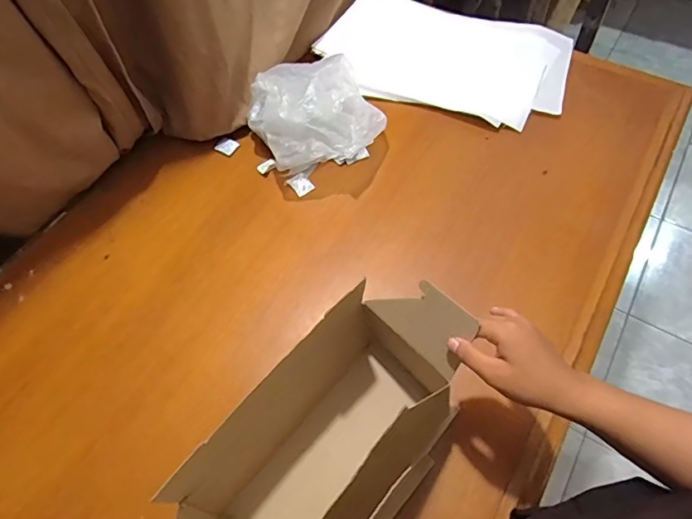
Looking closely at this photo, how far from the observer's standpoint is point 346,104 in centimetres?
69.2

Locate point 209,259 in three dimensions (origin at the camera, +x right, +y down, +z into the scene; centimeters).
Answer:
(-19.4, 0.1, 68.3)

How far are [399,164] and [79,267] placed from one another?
499 mm

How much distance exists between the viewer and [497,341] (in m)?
0.42

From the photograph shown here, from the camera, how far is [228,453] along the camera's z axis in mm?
546

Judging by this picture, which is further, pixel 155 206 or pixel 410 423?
pixel 155 206

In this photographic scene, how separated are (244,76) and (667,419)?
700 millimetres

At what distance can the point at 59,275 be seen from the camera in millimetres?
692

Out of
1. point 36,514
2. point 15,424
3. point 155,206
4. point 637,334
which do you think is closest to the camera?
point 36,514

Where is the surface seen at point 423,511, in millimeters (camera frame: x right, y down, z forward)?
(85, 274, 513)

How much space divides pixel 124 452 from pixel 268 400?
0.17m

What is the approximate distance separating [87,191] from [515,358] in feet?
2.26

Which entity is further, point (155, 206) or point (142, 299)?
point (155, 206)

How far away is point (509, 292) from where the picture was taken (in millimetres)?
625

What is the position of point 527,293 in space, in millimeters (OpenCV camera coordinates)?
(243, 46, 626)

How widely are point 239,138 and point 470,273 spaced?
442 millimetres

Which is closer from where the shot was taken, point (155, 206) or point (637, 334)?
point (155, 206)

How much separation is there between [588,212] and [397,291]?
0.32 m

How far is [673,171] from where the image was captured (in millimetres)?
1615

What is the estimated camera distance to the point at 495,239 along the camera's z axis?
2.221 ft

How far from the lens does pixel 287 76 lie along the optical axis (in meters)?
0.71

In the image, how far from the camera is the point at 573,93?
0.79 m

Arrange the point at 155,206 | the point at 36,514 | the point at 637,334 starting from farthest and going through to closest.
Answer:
the point at 637,334 → the point at 155,206 → the point at 36,514
